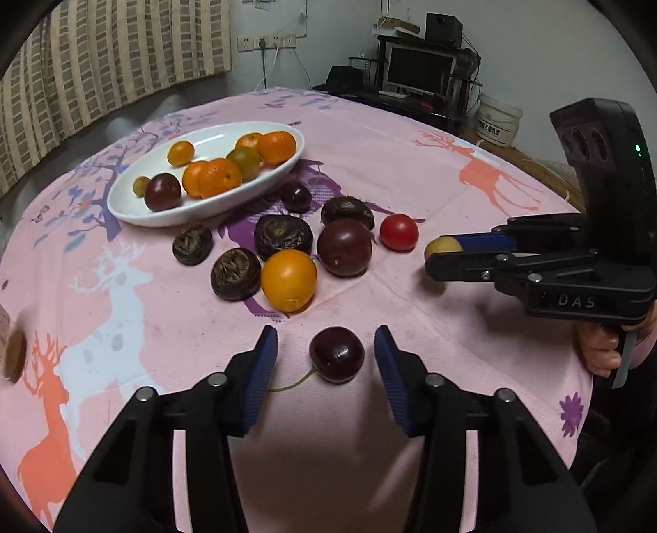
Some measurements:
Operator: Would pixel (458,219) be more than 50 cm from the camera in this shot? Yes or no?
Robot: no
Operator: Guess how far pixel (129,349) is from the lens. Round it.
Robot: about 13 cm
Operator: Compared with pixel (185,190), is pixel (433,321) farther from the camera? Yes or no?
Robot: no
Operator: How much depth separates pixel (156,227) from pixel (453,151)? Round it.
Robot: about 13 cm
